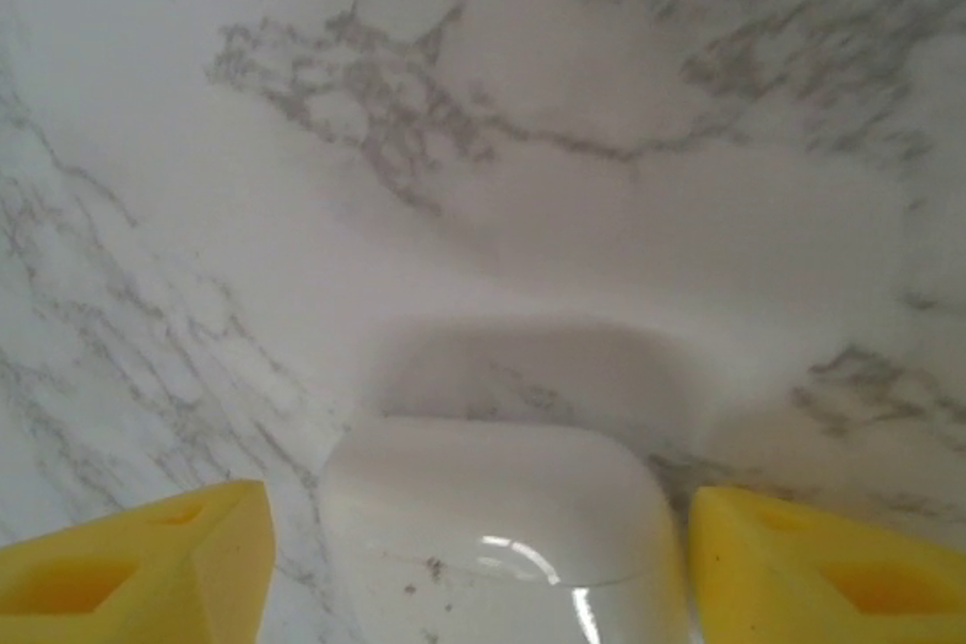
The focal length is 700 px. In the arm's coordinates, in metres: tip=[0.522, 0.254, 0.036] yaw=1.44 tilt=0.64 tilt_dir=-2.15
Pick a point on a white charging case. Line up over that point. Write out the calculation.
White charging case: at (498, 544)
Spot straight below the gripper: (479, 513)
Offset right in the image ≈ 0.004 m
Offset up in the image ≈ -0.003 m
Image right, in the arm's axes = (cos(yaw), sin(yaw)) = (cos(1.44), sin(1.44)) = (0.130, 0.991)
Image up, in the arm's axes = (-sin(yaw), cos(yaw)) = (-0.991, 0.130)
Move = offset right · image right + offset up · image up = 0.004 · (0.130, 0.991) + (-0.003) · (-0.991, 0.130) = (0.003, 0.004) m
Target = tip + move = (0.522, 0.254) + (0.003, 0.004) = (0.525, 0.258) m
Distance to move = √(0.003² + 0.004²) = 0.005 m
Lined up before the move (within 0.02 m)? 0.005 < 0.02, so yes
